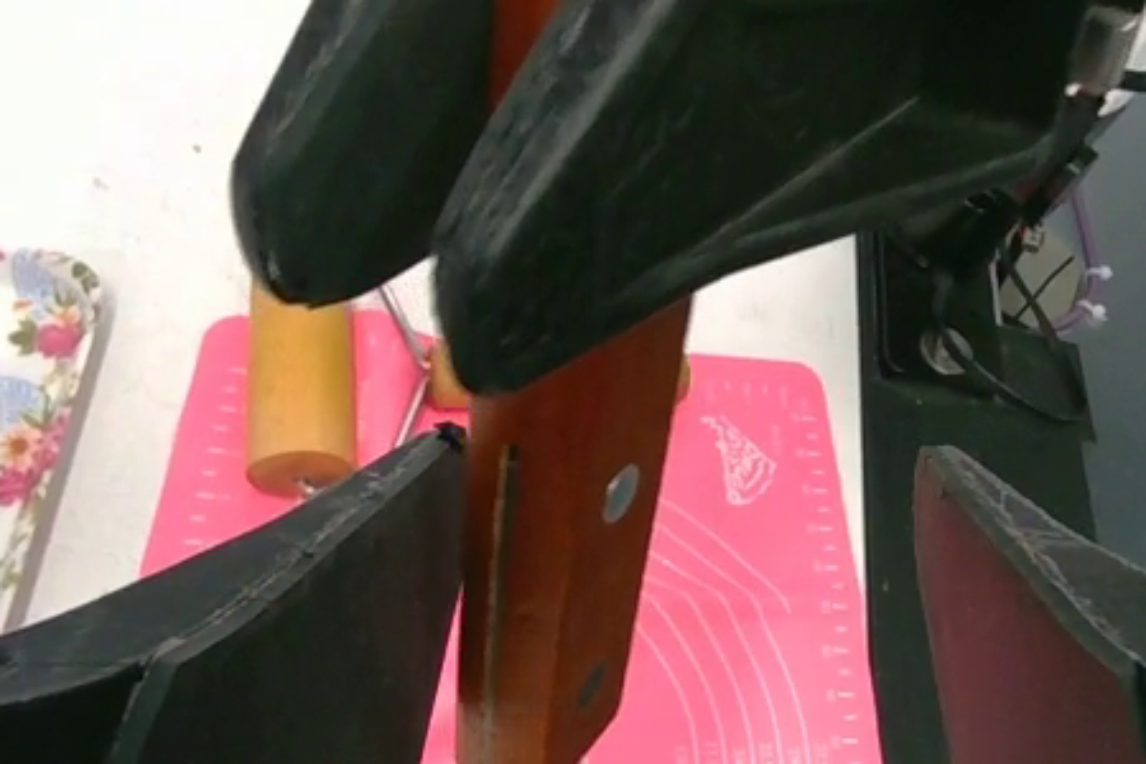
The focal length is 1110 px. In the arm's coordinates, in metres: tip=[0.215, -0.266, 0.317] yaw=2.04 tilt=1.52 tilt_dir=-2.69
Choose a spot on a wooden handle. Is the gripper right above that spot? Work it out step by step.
Wooden handle: at (569, 439)
Where the gripper would land: (686, 464)
Gap right in the image: about -0.022 m
Gap up in the image: about -0.019 m, ignoring height (the point only appears above the landing spot because of the viewpoint)
Image right, in the arm's axes = (cos(yaw), sin(yaw)) = (cos(2.04), sin(2.04)) = (-0.452, 0.892)
Image up, in the arm's axes = (-sin(yaw), cos(yaw)) = (-0.892, -0.452)
Move = gap right * image right + gap up * image up = -0.022 * (-0.452, 0.892) + (-0.019) * (-0.892, -0.452) = (0.027, -0.011) m
Target = tip + move = (0.215, -0.266) + (0.027, -0.011) = (0.242, -0.277) m
Length of the move = sqrt(0.027^2 + (-0.011)^2) = 0.029 m
Lined up (within 0.02 m)? 0.029 >= 0.02, so no
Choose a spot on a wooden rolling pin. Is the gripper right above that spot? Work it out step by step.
Wooden rolling pin: at (299, 390)
Where the gripper would land: (686, 464)
Gap right in the image: about -0.082 m
Gap up in the image: about 0.159 m
Image right, in the arm's axes = (cos(yaw), sin(yaw)) = (cos(2.04), sin(2.04)) = (-0.452, 0.892)
Image up, in the arm's axes = (-sin(yaw), cos(yaw)) = (-0.892, -0.452)
Move = gap right * image right + gap up * image up = -0.082 * (-0.452, 0.892) + 0.159 * (-0.892, -0.452) = (-0.105, -0.145) m
Target = tip + move = (0.215, -0.266) + (-0.105, -0.145) = (0.110, -0.411) m
Length of the move = sqrt((-0.105)^2 + (-0.145)^2) = 0.179 m
Lined up (within 0.02 m)? 0.179 >= 0.02, so no
